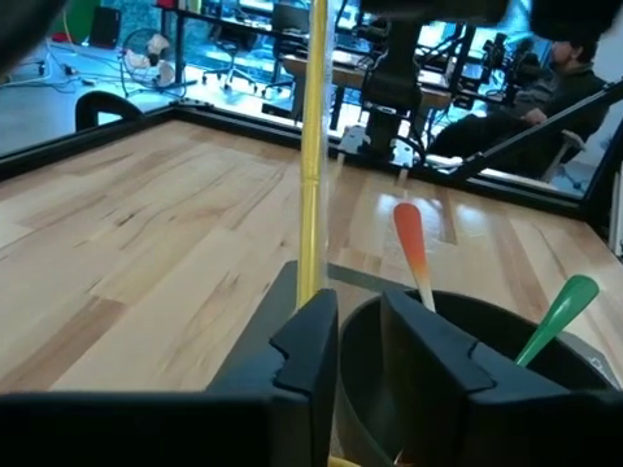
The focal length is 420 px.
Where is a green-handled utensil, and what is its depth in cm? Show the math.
Position in the image: (582, 289)
Edges: (525, 344), (590, 279)
Size in pixels = √((590 − 525)² + (344 − 279)²) = 92 px
True size ≈ 5.7 cm
Distance from the camera = focal length × true size ÷ size in pixels = 420 × 5.7 ÷ 92 = 26.0 cm
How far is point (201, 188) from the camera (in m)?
0.513
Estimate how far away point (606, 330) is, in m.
0.405
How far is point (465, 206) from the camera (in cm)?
63.5
